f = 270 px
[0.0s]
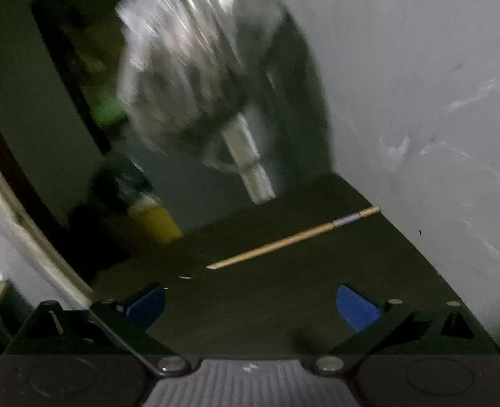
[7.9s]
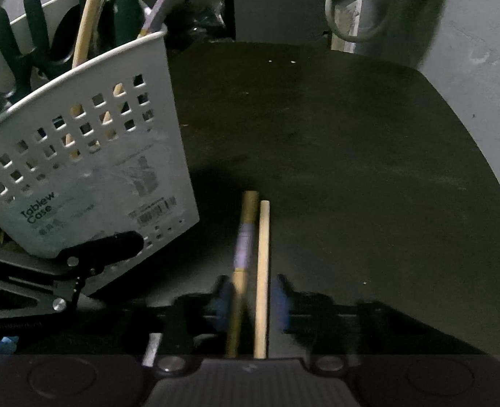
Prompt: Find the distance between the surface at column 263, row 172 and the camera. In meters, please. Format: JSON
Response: {"value_m": 0.240}

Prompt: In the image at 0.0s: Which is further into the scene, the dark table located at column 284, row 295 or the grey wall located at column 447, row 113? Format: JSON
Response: {"value": "dark table"}

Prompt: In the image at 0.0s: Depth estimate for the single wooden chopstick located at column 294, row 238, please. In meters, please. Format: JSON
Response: {"value_m": 0.352}

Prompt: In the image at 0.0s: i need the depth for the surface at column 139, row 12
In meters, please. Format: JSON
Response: {"value_m": 0.268}

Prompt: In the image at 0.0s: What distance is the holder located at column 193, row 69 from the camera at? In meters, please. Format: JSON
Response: {"value_m": 0.279}

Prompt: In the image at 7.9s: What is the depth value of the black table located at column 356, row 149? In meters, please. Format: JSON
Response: {"value_m": 0.261}

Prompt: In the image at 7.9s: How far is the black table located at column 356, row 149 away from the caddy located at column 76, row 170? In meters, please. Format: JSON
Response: {"value_m": 0.249}

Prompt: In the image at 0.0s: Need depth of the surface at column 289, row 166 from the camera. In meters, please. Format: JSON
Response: {"value_m": 0.643}

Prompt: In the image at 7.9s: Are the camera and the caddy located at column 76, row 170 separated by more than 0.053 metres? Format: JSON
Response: {"value": true}

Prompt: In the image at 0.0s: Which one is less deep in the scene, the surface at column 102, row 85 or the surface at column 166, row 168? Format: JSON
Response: {"value": "surface at column 166, row 168"}

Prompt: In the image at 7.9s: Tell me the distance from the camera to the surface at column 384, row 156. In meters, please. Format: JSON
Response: {"value_m": 0.255}

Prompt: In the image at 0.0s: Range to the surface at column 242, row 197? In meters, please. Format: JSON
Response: {"value_m": 1.178}

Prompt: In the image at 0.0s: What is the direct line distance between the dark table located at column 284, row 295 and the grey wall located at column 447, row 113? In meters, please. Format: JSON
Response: {"value_m": 0.241}

